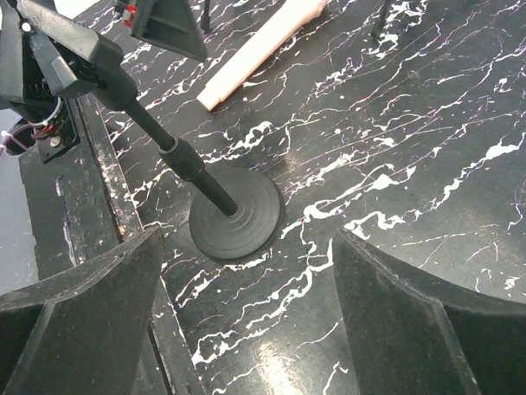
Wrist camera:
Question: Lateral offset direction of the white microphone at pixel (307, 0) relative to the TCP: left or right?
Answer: Right

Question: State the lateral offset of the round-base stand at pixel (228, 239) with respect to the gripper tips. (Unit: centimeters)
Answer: Left: 2.0 centimeters

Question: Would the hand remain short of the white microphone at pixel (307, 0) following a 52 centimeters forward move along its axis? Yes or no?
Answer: No

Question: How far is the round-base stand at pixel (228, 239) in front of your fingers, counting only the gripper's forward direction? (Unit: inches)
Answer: 4.3 inches

